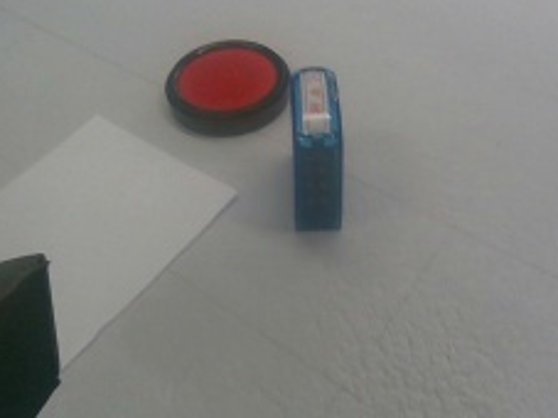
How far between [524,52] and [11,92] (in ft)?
1.006

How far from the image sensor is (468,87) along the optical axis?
0.301 m

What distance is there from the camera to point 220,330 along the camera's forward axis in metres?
0.218

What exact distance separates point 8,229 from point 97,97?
100 mm

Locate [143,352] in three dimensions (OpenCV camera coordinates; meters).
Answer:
(-0.055, 0.059, 0.214)

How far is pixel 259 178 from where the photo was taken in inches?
10.58

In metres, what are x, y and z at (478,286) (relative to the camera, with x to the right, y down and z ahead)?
(0.083, 0.033, 0.224)

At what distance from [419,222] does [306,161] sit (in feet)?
0.224

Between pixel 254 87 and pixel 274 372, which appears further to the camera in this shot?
pixel 254 87

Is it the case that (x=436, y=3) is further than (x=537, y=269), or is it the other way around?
(x=436, y=3)

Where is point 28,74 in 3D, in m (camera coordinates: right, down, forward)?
(-0.157, -0.084, 0.335)

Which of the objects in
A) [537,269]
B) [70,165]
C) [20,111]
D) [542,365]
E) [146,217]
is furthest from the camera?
[20,111]

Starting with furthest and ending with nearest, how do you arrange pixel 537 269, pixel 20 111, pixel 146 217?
1. pixel 20 111
2. pixel 146 217
3. pixel 537 269

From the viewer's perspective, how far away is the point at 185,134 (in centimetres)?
29.2

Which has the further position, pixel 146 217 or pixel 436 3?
pixel 436 3

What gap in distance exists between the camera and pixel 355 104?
0.981 feet

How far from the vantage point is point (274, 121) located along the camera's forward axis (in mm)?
294

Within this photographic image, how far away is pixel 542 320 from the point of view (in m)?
0.212

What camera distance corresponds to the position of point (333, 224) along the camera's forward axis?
243mm

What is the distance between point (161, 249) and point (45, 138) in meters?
0.109

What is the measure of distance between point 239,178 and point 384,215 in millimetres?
74

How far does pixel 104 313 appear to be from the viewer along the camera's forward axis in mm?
226

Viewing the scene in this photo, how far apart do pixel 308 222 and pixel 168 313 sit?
0.240 ft
